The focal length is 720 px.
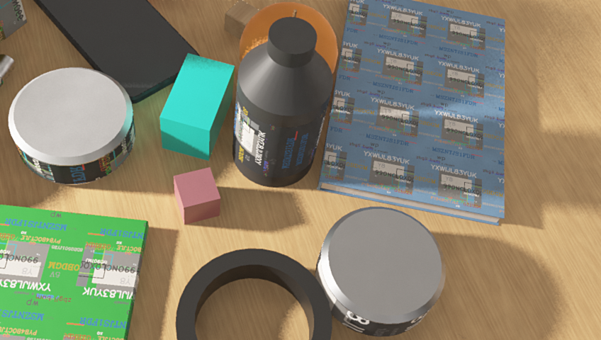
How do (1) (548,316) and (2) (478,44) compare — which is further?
(2) (478,44)

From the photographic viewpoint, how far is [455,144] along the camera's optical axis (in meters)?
0.56

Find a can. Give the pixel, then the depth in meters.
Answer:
(72, 125), 0.499 meters

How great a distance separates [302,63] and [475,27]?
0.25m

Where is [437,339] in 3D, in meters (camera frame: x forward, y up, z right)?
(0.488, -0.116, 0.094)

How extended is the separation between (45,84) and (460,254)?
1.067ft

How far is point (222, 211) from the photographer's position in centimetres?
51.8

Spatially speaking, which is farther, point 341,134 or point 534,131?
point 534,131

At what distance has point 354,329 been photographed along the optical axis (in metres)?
0.48

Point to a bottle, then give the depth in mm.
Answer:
(281, 105), 452 mm

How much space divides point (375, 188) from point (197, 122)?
13.9 cm

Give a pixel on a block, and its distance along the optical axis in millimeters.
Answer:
(197, 195), 493 millimeters

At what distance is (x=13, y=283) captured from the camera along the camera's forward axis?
46.2 cm

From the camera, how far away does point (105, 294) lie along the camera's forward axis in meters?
0.47

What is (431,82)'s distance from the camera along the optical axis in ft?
1.93

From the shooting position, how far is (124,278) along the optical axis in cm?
47.3

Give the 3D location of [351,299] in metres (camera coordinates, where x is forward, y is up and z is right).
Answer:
(0.458, -0.083, 0.032)

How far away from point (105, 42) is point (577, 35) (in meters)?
0.42

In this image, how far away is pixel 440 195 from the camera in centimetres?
53.3

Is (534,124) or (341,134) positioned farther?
(534,124)
